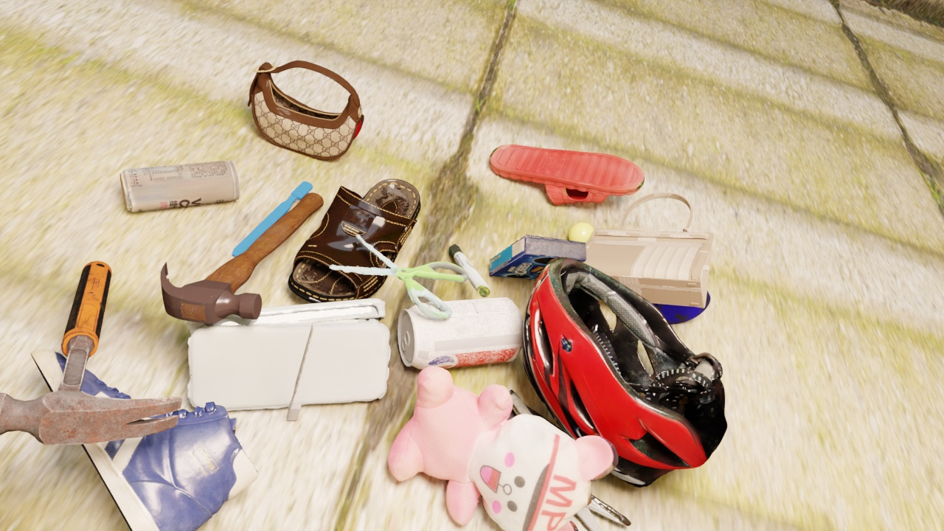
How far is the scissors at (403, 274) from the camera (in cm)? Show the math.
Opposite edges: (333, 265), (443, 320)
True span across the line of sight ~ 14.3 cm
Span in the image = sqrt((443 - 333)**2 + (320 - 265)**2) = 123 px
Focal length ~ 680 px
Distance from the camera = focal length * true span / span in the image = 680 * 14.3 / 123 = 79.1 cm
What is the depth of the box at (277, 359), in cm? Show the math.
Opposite edges: (188, 372), (391, 354)
True span across the line of sight ~ 21.7 cm
Span in the image = sqrt((391 - 188)**2 + (372 - 354)**2) = 204 px
Distance from the camera = focal length * true span / span in the image = 680 * 21.7 / 204 = 72.3 cm
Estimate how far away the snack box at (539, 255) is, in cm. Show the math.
Opposite edges: (497, 254), (584, 260)
True span across the line of sight ~ 11.4 cm
Span in the image = sqrt((584 - 497)**2 + (260 - 254)**2) = 87 px
Distance from the camera = focal length * true span / span in the image = 680 * 11.4 / 87 = 89.1 cm
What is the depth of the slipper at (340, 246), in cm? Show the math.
Opposite edges: (386, 179), (321, 301)
True span across the line of sight ~ 18.0 cm
Span in the image = sqrt((386 - 321)**2 + (301 - 179)**2) = 138 px
Distance from the camera = focal length * true span / span in the image = 680 * 18.0 / 138 = 88.7 cm
